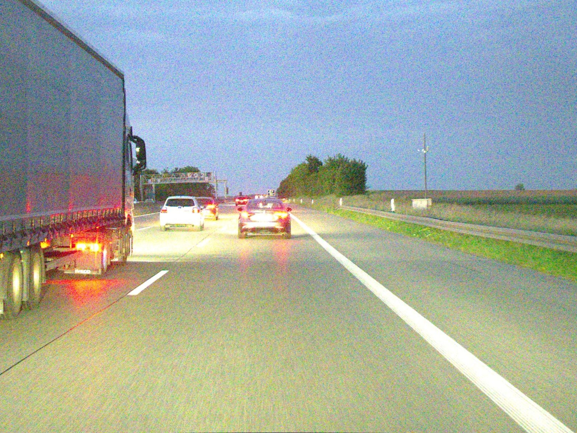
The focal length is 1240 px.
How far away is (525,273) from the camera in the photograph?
81.7 feet

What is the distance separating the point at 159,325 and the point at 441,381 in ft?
16.0

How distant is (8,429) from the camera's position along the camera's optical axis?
26.2 feet

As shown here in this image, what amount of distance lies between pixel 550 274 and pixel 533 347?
489 inches

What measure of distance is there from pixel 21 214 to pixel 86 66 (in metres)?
5.18

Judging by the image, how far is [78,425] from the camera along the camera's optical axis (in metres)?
8.23

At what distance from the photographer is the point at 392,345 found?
12.7 metres

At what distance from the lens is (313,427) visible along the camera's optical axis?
26.8ft

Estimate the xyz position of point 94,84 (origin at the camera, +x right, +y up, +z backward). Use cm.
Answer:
(-313, 211, -1993)

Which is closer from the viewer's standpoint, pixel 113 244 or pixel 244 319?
pixel 244 319

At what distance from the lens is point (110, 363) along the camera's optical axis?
11.2 m

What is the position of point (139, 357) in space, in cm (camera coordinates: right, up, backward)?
(-139, -131, -1153)

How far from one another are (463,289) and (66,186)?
7035 mm

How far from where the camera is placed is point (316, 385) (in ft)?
32.7

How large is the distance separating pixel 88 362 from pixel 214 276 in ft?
39.3

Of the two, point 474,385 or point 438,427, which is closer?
point 438,427

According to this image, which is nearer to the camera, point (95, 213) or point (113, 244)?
point (95, 213)

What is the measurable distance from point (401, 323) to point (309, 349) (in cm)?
279

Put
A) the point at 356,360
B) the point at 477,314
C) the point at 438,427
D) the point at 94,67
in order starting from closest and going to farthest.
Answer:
1. the point at 438,427
2. the point at 356,360
3. the point at 477,314
4. the point at 94,67

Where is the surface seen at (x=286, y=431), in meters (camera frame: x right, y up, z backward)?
(-0.01, -1.38, -8.03)

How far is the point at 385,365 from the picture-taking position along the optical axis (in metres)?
11.2

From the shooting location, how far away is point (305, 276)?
23387 mm

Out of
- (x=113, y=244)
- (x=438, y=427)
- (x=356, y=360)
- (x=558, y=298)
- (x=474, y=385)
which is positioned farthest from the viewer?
(x=113, y=244)
